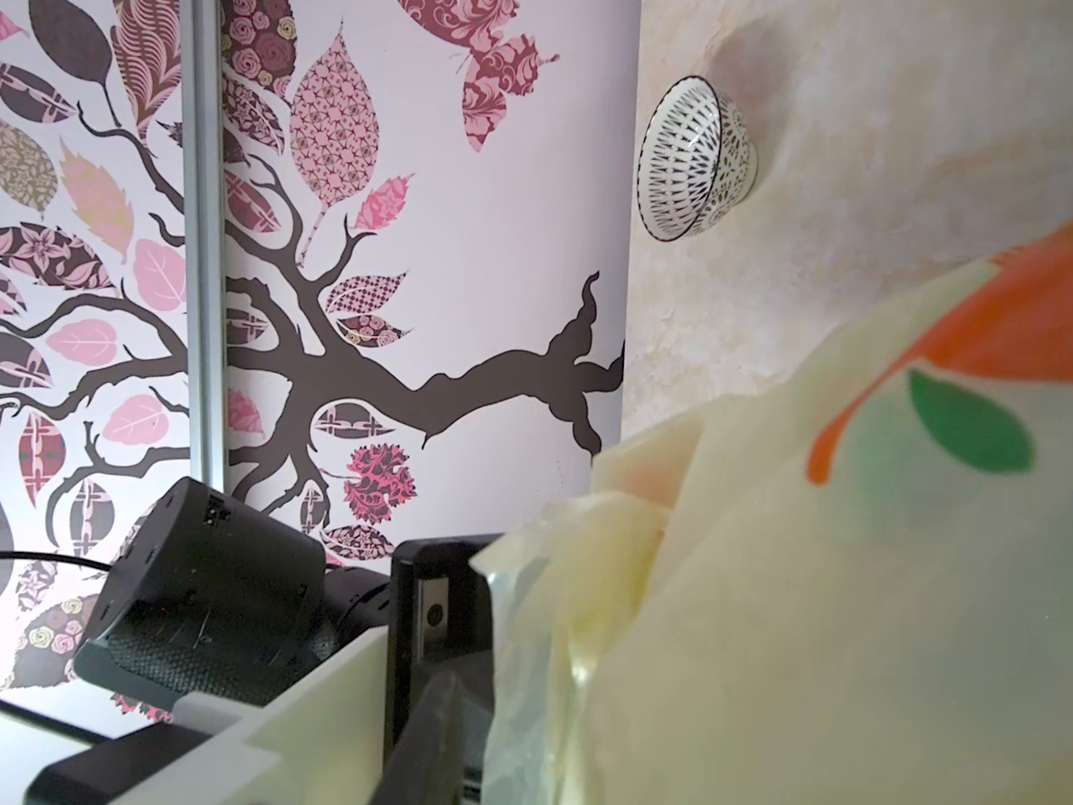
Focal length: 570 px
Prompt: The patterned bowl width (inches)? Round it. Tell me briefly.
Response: roughly 4 inches

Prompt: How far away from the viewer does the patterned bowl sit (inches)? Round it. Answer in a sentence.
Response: I'd say 19 inches.

